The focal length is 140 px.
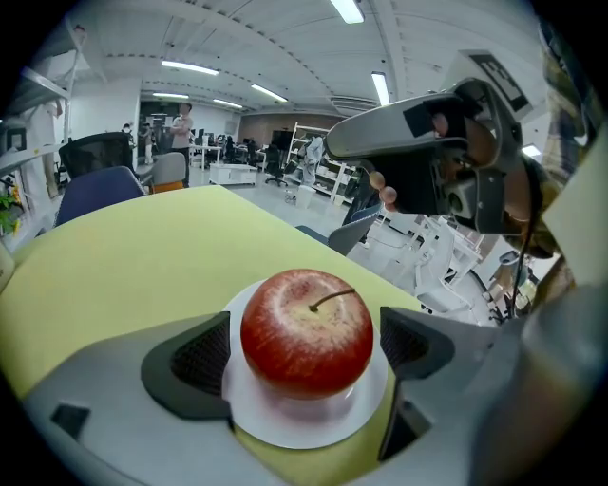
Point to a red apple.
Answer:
(306,332)

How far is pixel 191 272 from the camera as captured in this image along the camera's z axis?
14.9 centimetres

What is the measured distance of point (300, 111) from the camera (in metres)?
3.95

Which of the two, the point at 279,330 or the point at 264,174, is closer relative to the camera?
the point at 279,330

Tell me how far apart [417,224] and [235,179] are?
184.74 inches

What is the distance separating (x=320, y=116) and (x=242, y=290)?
5.57 meters

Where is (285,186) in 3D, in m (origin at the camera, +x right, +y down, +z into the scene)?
(-0.635, -1.641, 3.999)

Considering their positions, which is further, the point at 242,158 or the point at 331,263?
the point at 242,158

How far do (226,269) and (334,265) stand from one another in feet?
0.54

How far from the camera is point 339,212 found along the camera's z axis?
3414 millimetres

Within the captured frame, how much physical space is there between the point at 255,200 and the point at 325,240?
80.57 inches

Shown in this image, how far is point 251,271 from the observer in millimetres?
183

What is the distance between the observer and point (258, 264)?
197mm

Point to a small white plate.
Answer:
(313, 422)

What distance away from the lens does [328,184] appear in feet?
13.97

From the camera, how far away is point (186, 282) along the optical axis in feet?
0.45

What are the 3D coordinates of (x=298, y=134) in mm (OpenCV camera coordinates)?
(-289, -3685, 4192)

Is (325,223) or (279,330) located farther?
(325,223)

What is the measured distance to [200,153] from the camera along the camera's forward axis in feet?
12.88
